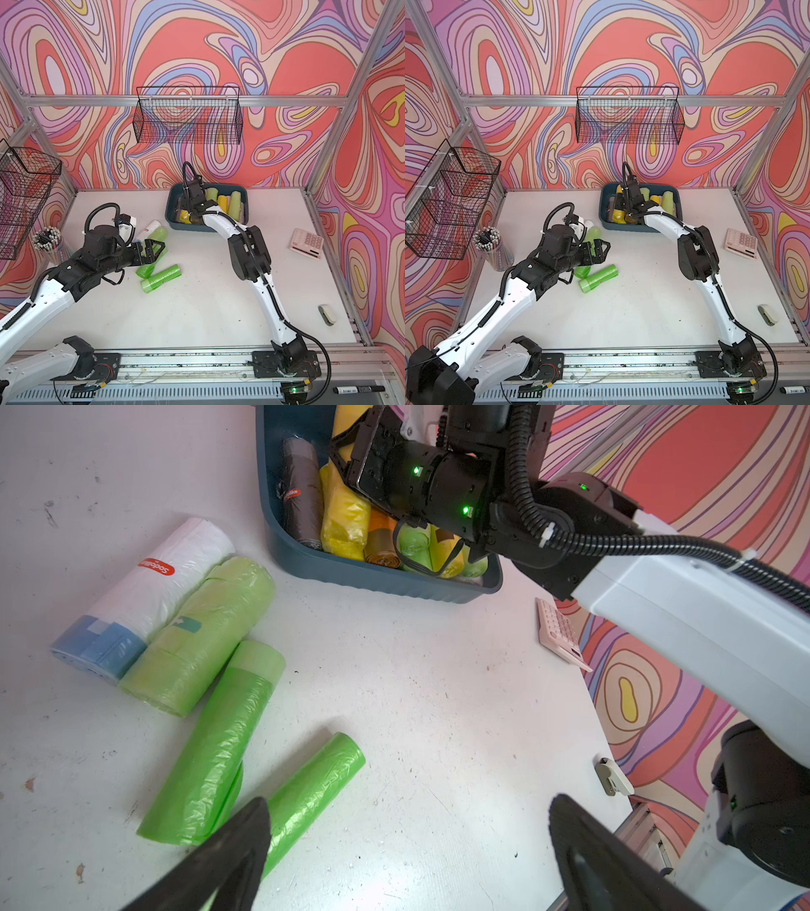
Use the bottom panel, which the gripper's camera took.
The white roll @ (161,581) closer than 400 millimetres to the fingertips? Write 1 for yes and 0 for no.
1
Are my finger tips less than 100 millimetres off from the pale green roll @ (201,633)? Write 1 for yes and 0 for no.
0
The long bright green roll @ (220,747) closer than 80 millimetres to the fingertips? Write 1 for yes and 0 for no.
0
